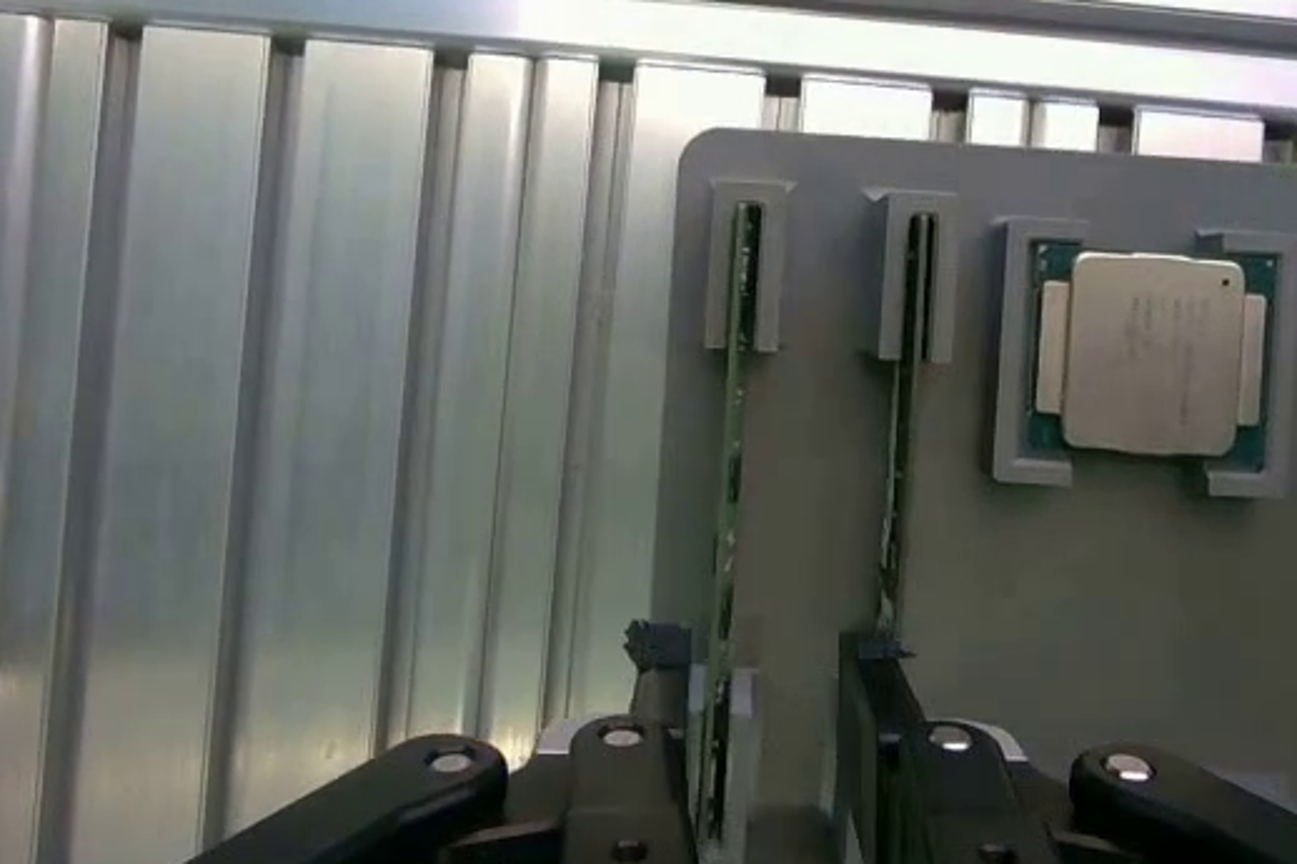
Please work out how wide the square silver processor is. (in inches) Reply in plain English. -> Something like 1.5in.
